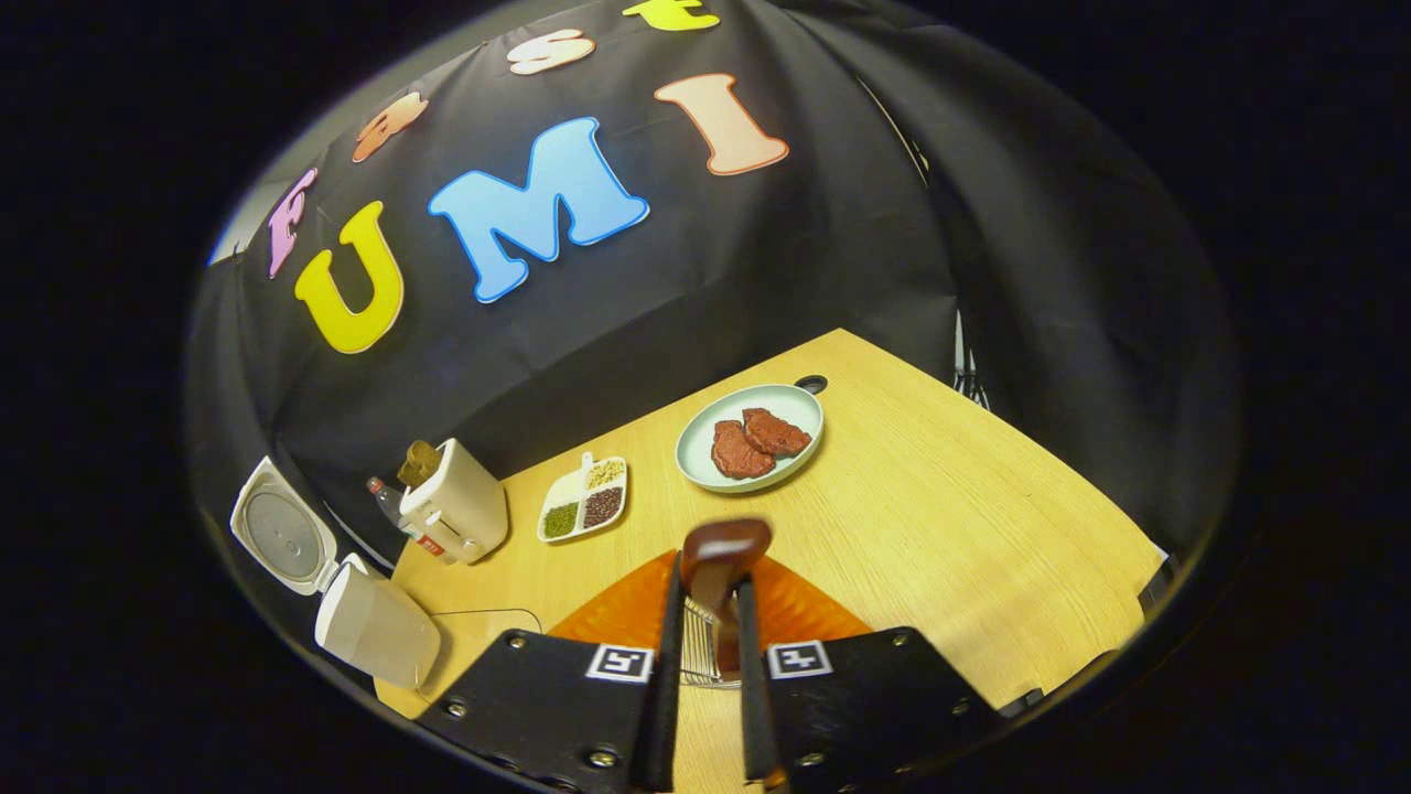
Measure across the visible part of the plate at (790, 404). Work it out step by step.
True size ≈ 19.4 cm
Edge pixels: (677, 463), (822, 415)
Size in the image = √((822 - 677)² + (463 - 415)²) = 153 px
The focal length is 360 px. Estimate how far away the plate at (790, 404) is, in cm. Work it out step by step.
Distance from the camera = focal length × true size / size in the image = 360 × 19.4 / 153 = 45.6 cm
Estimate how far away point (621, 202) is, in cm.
48.8
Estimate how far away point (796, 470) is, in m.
0.372
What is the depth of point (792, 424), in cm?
43.3
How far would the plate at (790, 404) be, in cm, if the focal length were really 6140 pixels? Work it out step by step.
Distance from the camera = focal length × true size / size in the image = 6140 × 19.4 / 153 = 778.5 cm
